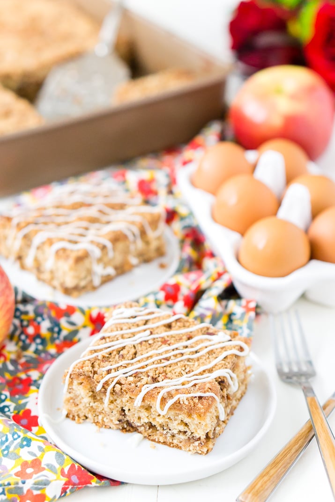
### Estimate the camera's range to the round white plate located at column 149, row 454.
Roughly 49.2 cm.

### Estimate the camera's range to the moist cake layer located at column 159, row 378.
Roughly 49.9 cm.

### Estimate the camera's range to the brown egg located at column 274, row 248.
Roughly 56.8 cm.

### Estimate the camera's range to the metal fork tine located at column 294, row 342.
Roughly 57.0 cm.

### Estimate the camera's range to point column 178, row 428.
Roughly 49.0 cm.

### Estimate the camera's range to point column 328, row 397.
Roughly 53.1 cm.

